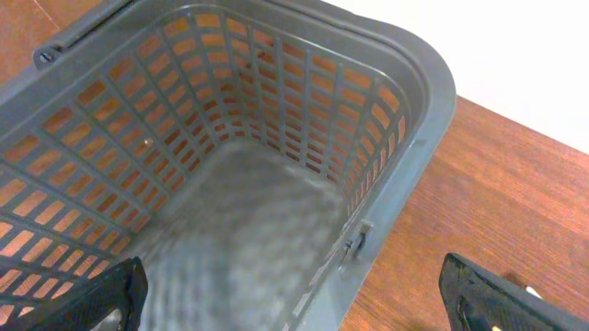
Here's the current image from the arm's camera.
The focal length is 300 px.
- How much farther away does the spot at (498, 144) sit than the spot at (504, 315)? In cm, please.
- Approximately 44.1 centimetres.
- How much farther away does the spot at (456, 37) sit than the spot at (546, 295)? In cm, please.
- Approximately 9.9 centimetres.
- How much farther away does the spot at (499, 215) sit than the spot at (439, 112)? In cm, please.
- Approximately 25.3 centimetres.
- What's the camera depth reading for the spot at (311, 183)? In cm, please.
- Its depth is about 44.2 centimetres.
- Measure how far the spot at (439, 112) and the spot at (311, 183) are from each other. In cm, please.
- Roughly 26.6 centimetres.
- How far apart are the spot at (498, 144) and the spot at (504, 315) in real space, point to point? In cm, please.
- It comes to 53.7 centimetres.
